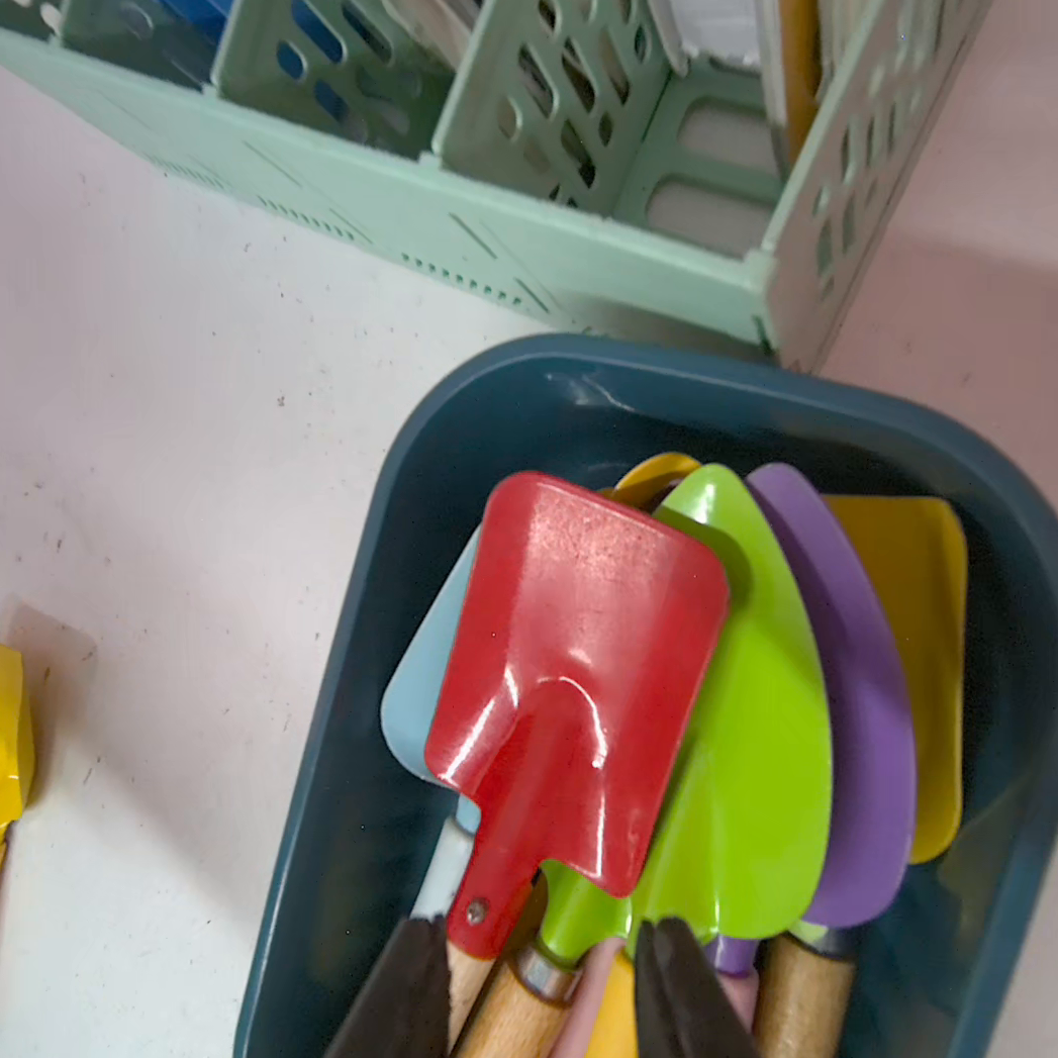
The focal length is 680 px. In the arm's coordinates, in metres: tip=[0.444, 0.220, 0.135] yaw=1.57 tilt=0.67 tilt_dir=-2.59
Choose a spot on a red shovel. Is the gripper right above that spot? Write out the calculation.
Red shovel: pixel (598, 596)
Where the gripper would land: (683, 824)
Gap right in the picture ≈ -0.017 m
Gap up in the picture ≈ 0.052 m
Picture right, in the arm's axes = (cos(yaw), sin(yaw)) = (cos(1.57), sin(1.57)) = (0.001, 1.000)
Picture up, in the arm's axes = (-sin(yaw), cos(yaw)) = (-1.000, 0.001)
Move = gap right · picture right + gap up · picture up = -0.017 · (0.001, 1.000) + 0.052 · (-1.000, 0.001) = (-0.052, -0.017) m
New position = tip + move = (0.444, 0.220) + (-0.052, -0.017) = (0.392, 0.203) m
Distance to move = √((-0.052)² + (-0.017)²) = 0.055 m
Lined up (within 0.02 m)? 0.055 ≥ 0.02, so no
